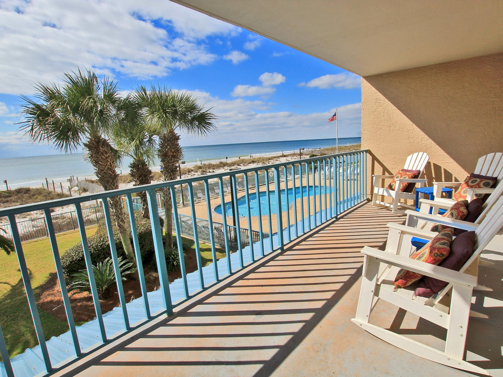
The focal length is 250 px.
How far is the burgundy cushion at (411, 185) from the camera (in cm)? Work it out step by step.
Edge pixels: (410, 169), (410, 192)
True size: about 37.2 cm
Size in the image = 192 - 169 = 23 px
Depth = focal length * true size / size in the image = 250 * 37.2 / 23 = 404.3 cm
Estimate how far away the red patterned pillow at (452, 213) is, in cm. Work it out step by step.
Edge pixels: (466, 200), (435, 231)
True size: about 36.2 cm
Size in the image = sqrt((466 - 435)^2 + (231 - 200)^2) = 44 px
Depth = focal length * true size / size in the image = 250 * 36.2 / 44 = 205.7 cm
